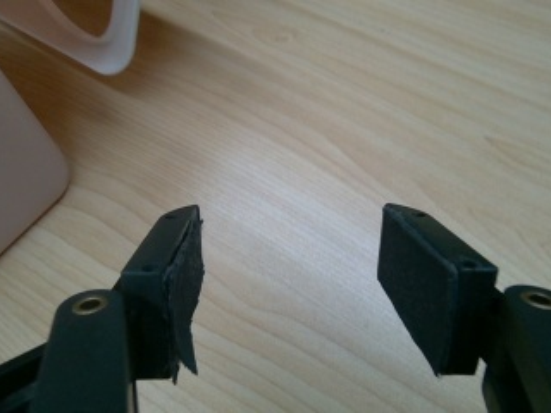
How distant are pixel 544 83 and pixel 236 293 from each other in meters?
0.25

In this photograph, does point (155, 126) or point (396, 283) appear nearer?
point (396, 283)

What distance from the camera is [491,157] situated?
23.3 centimetres

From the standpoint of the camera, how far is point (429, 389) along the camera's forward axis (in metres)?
0.17

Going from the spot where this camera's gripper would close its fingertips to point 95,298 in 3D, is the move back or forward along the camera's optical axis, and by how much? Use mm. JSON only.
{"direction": "back", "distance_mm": 47}

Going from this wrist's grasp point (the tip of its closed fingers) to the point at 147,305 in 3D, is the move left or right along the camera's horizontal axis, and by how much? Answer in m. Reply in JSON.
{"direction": "left", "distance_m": 0.028}

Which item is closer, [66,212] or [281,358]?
[281,358]

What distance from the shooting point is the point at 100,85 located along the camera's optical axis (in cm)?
25.3

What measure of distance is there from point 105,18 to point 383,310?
0.29 metres

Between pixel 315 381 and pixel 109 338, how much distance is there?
137mm

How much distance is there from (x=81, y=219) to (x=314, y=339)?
14.1 centimetres

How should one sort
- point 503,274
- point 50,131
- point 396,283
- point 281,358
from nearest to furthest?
point 396,283, point 281,358, point 503,274, point 50,131

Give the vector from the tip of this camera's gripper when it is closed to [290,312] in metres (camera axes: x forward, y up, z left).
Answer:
(0.073, -0.046, -0.003)

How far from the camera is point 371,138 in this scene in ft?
0.78

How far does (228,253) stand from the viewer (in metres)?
0.20

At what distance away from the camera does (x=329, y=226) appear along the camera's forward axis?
8.20 inches

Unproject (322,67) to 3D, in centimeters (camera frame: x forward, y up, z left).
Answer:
(26.6, 9.8, -3.3)

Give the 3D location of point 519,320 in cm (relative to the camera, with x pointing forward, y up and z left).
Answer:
(6.2, -1.9, -3.9)

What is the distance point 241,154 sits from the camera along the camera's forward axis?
22.9cm

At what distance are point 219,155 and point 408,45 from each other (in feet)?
0.55

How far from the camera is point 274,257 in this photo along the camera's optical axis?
0.20m

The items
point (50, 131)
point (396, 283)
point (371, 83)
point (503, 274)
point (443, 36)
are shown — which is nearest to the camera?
point (396, 283)

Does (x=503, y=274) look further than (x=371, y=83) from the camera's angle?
No

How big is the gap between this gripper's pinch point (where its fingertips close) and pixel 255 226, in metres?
0.10

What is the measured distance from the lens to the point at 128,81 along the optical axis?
0.26 metres

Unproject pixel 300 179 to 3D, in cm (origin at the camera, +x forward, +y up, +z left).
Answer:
(22.2, 1.6, -1.4)

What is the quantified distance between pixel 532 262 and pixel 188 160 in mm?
199
